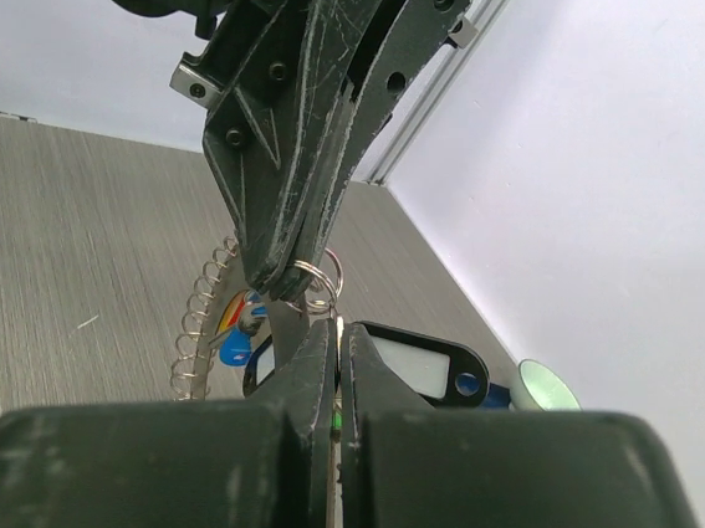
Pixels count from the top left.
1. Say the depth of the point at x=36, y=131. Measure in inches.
23.3 inches.
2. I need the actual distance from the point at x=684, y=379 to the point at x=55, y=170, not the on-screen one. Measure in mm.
823 millimetres.
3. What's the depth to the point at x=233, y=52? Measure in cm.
18.8 centimetres.
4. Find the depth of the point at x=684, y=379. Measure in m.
0.628 metres.
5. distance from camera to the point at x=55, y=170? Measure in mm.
560 millimetres.
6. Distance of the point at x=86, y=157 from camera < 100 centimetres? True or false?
True.
